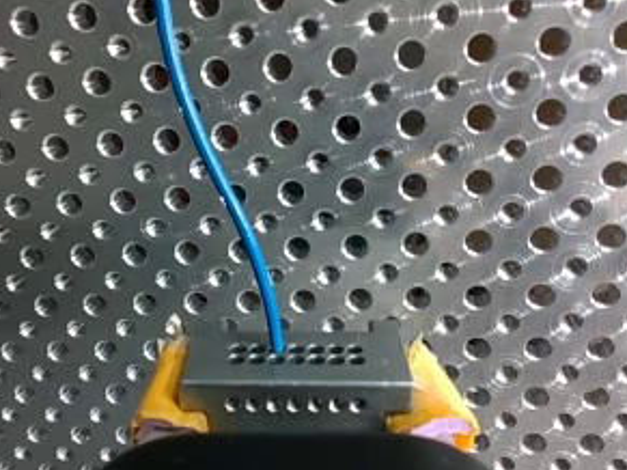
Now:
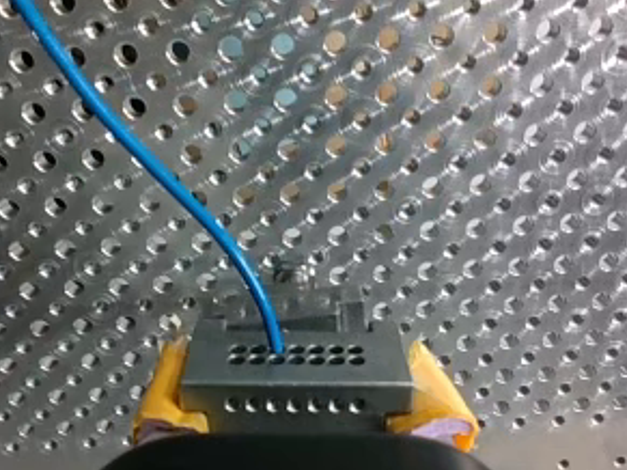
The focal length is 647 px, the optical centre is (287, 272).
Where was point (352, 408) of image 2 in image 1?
moved
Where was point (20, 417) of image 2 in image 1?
out of view
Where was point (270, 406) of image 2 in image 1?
moved
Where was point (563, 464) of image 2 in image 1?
out of view
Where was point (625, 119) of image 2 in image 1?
out of view
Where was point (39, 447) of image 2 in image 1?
out of view
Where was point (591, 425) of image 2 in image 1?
out of view
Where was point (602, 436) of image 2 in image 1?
out of view
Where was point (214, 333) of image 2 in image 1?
on the gripper
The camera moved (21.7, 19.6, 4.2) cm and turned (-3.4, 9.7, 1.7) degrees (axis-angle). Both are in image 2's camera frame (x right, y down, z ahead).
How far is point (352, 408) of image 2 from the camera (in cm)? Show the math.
Same point in image 1: it moved, so can't triangulate
Depth by eye: about 11.7 cm
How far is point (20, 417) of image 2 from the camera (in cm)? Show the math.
Same point in image 1: out of view, so can't triangulate
Depth by eye: about 32.9 cm
